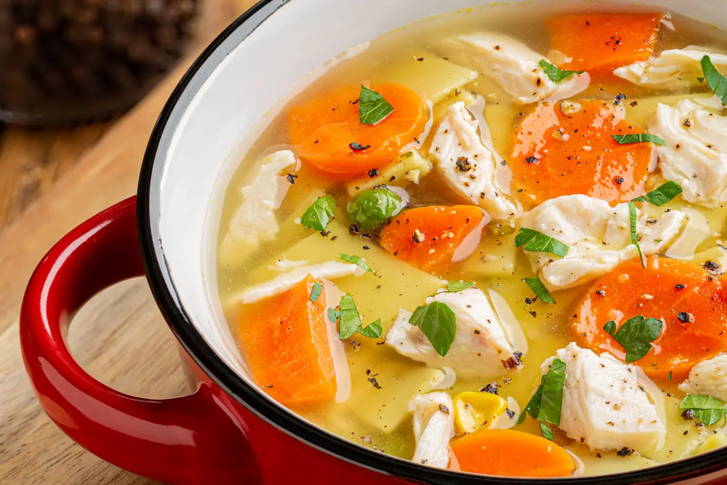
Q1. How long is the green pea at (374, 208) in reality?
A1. My estimate is 0.4 inches.

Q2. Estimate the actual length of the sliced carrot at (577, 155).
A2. That's around 1.1 inches.

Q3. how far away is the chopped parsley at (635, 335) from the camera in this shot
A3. Estimated at 8.6 inches.

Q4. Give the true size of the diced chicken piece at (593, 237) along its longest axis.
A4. Probably 1.2 inches.

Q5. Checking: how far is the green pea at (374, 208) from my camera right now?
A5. 9.2 inches.

